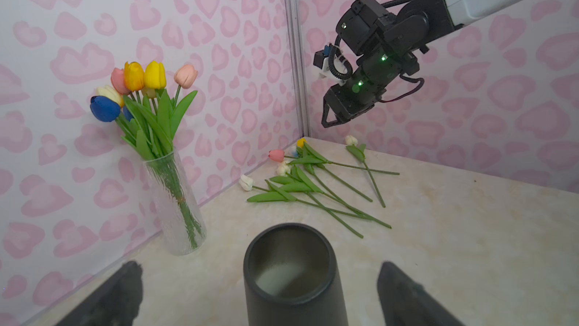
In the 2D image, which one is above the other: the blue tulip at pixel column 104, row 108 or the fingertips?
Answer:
The blue tulip at pixel column 104, row 108
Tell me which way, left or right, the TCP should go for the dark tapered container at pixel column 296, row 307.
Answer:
Right
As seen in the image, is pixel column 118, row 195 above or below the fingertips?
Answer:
Above
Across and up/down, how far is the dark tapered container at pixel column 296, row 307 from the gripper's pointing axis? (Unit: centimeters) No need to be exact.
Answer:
3 centimeters to the right / 7 centimeters down
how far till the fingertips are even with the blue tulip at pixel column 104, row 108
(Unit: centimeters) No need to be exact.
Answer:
30 centimeters
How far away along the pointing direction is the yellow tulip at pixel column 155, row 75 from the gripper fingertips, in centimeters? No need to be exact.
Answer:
34 centimeters
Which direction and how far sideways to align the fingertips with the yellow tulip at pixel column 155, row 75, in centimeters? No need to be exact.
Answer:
16 centimeters to the left
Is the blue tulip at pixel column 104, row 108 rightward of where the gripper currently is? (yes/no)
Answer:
No
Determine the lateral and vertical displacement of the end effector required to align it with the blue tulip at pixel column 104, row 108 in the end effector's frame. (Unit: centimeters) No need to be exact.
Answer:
23 centimeters to the left / 5 centimeters down
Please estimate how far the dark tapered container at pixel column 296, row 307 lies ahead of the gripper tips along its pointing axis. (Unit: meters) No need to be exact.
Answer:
0.03 meters
